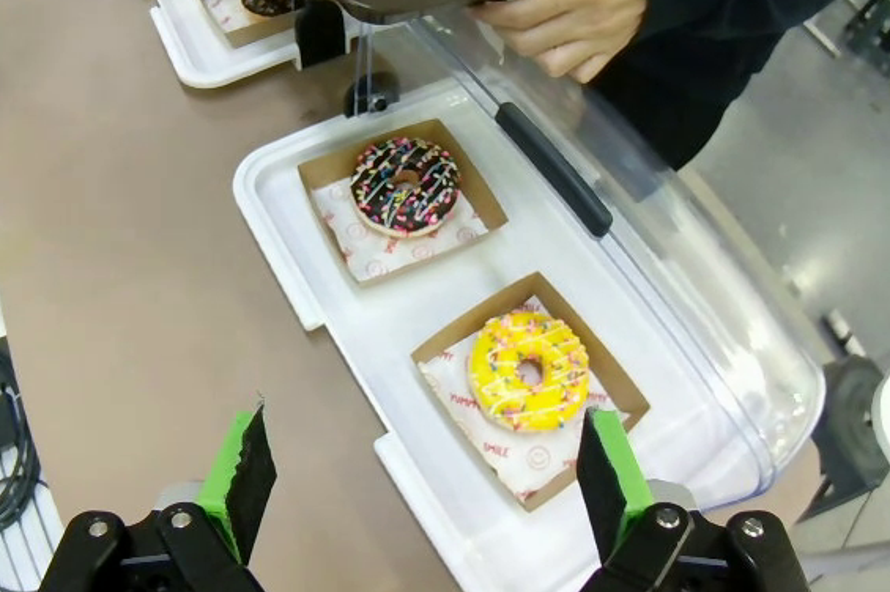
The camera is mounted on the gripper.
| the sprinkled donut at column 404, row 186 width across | 9.1 centimeters |
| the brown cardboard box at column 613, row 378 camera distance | 42.1 centimeters |
